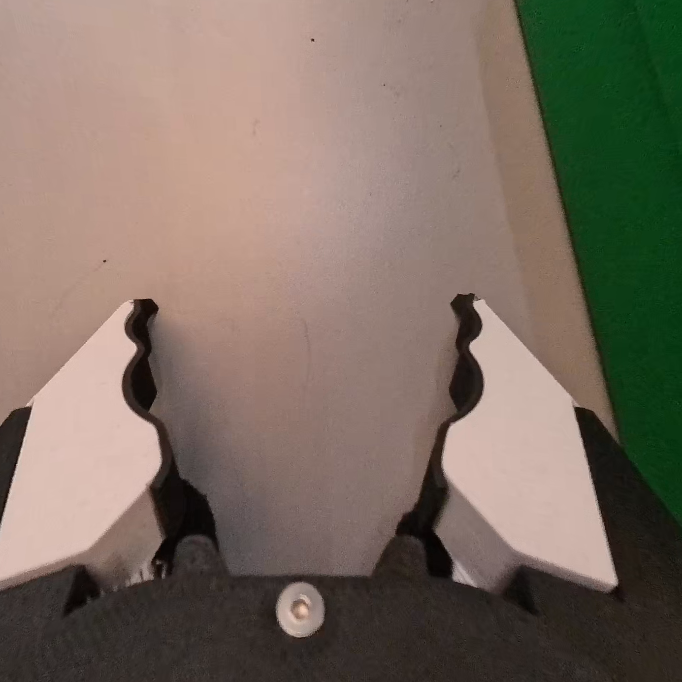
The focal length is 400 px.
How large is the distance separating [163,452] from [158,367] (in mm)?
73

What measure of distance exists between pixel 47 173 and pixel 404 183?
0.457 feet

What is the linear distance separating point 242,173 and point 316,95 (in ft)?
0.149

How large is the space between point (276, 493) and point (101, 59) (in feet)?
0.608

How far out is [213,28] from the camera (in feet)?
0.525

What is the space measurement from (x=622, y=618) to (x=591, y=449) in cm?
3.0

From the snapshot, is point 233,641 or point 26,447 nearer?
point 233,641

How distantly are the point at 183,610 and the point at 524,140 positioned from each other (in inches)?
7.25

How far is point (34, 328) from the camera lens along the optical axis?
0.133 metres

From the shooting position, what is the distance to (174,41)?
15.7 cm

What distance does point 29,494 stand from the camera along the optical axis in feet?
0.205

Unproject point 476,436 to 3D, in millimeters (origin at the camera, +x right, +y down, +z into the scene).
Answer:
(26, 19, 81)

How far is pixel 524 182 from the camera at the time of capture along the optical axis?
6.28 inches

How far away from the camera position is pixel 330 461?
135 millimetres

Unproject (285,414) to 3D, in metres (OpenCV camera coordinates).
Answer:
(-0.020, 0.025, 0.136)

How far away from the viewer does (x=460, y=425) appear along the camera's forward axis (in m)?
0.082

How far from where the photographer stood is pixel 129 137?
0.486 ft

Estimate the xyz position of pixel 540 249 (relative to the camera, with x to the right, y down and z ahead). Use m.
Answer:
(0.073, -0.034, 0.155)

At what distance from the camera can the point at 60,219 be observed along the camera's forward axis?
0.140 meters
